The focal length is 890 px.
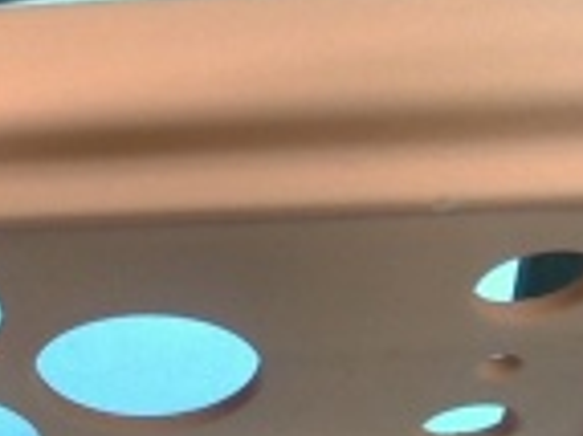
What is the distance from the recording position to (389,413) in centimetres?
7.2

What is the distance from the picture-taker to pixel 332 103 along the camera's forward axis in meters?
0.050

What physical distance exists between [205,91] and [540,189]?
0.064 ft

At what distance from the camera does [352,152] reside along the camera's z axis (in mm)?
51

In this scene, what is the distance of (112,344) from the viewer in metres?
0.229

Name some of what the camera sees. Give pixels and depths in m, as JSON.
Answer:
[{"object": "case", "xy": [226, 185], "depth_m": 0.050}]

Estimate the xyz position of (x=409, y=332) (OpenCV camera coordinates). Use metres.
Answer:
(0.007, 0.008, 0.063)

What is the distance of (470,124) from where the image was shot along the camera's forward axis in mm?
51

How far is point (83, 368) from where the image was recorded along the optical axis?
8.86 inches

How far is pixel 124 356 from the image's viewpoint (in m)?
0.228

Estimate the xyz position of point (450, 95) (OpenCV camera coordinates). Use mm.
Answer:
(8, -7, 51)

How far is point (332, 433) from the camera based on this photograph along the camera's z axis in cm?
7.4
